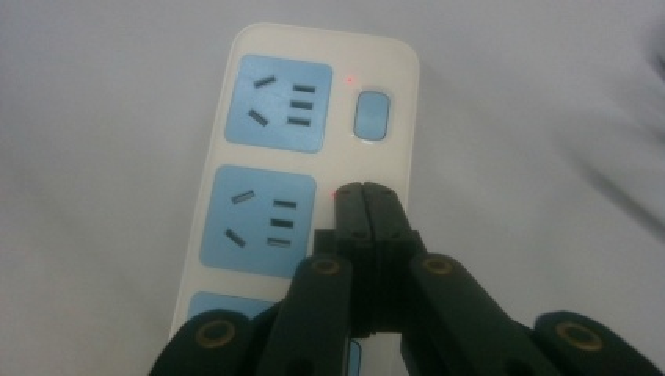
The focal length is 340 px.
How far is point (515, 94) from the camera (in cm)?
15.6
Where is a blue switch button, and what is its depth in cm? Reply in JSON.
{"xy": [372, 108], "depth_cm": 12.3}
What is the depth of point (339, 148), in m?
0.12
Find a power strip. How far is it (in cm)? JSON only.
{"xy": [314, 121], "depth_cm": 12.1}
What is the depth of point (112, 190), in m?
0.14
